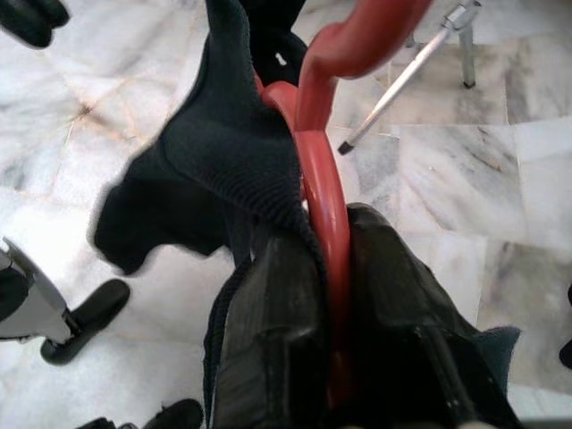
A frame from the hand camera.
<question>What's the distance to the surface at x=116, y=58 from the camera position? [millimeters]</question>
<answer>1030 millimeters.</answer>
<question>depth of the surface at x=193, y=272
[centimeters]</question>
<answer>79.2 centimeters.</answer>
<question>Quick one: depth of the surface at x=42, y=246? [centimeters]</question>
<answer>79.8 centimeters.</answer>
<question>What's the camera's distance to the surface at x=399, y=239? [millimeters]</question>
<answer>69 millimeters.</answer>
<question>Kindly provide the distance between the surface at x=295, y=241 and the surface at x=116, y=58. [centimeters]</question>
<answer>116.6 centimeters.</answer>
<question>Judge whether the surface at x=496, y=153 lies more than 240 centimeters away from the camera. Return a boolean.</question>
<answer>False</answer>
